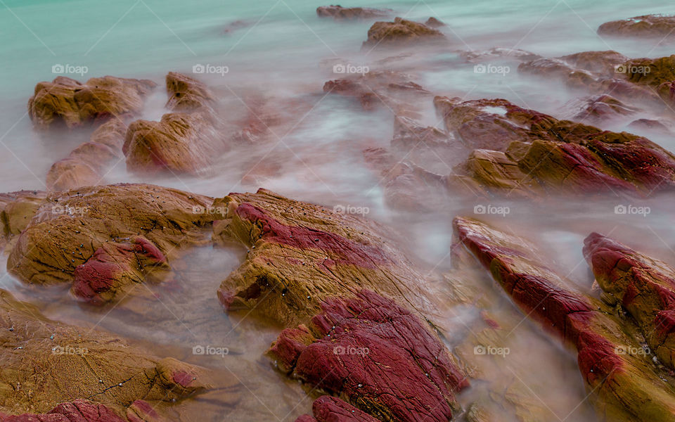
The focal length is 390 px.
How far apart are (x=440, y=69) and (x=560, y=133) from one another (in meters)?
15.0

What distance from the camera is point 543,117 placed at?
15188 millimetres

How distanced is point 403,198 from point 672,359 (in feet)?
26.0

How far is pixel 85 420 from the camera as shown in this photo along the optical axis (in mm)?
5613

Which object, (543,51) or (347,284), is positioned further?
(543,51)

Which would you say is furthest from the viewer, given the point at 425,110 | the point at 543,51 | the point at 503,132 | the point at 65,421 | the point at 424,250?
the point at 543,51

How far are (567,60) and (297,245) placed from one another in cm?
2351

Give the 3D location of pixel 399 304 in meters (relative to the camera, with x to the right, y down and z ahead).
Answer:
(1.27, 1.93, 8.15)

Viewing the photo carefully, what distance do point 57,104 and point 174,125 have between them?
9109mm

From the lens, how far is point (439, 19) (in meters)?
42.6

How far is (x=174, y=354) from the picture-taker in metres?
7.63

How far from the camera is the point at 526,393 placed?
7.05 m

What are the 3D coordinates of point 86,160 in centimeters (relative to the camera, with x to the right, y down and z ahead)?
(-1053, -214, 1653)

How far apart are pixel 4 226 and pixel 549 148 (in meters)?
16.5

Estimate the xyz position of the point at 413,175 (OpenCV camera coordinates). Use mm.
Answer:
(2690, -1264, 14000)

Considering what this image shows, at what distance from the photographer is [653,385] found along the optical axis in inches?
250

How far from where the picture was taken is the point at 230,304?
8375mm

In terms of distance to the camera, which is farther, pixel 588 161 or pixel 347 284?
pixel 588 161

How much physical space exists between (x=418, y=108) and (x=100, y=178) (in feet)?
50.5

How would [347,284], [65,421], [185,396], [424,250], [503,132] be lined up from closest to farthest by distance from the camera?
[65,421]
[185,396]
[347,284]
[424,250]
[503,132]

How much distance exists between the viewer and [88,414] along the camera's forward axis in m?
5.72

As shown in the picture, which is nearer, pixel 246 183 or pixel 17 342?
pixel 17 342

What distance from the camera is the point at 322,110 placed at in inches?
898
